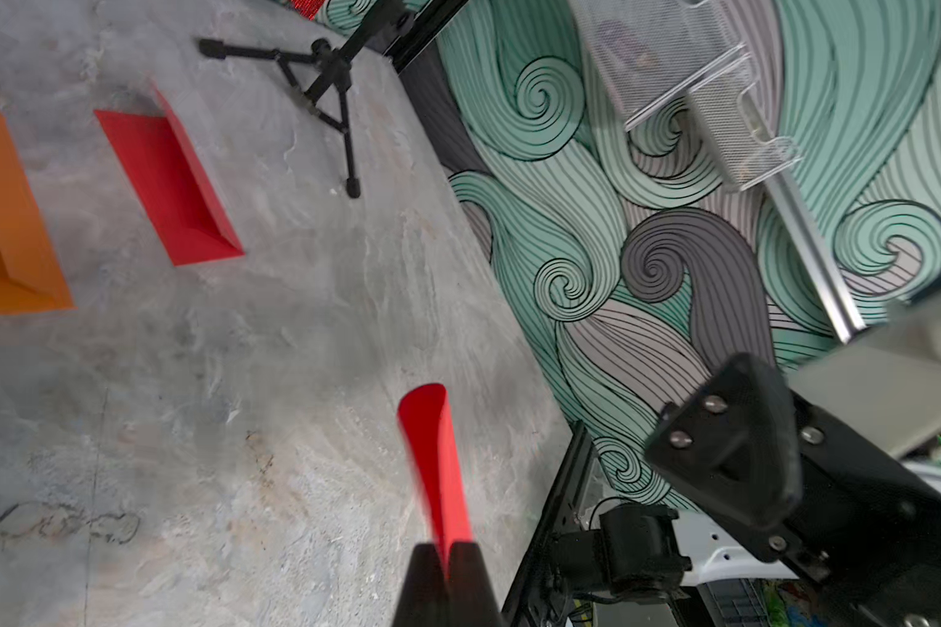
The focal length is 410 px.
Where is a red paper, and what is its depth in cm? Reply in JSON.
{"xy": [151, 143], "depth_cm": 32.1}
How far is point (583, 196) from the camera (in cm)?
70.7
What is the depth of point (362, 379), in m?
0.399
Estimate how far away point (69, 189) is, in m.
0.267
